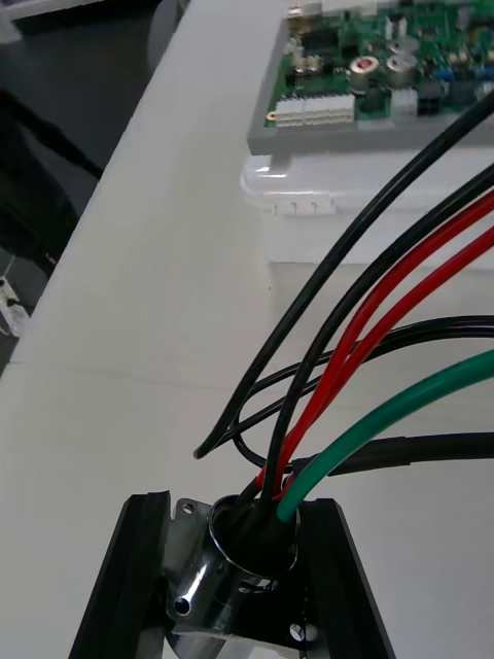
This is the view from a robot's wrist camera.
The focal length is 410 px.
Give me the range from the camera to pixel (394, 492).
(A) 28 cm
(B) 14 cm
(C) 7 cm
(A) 28 cm
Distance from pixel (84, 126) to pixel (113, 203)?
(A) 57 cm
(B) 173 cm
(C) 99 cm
(B) 173 cm
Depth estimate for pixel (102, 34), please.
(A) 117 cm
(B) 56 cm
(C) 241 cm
(C) 241 cm
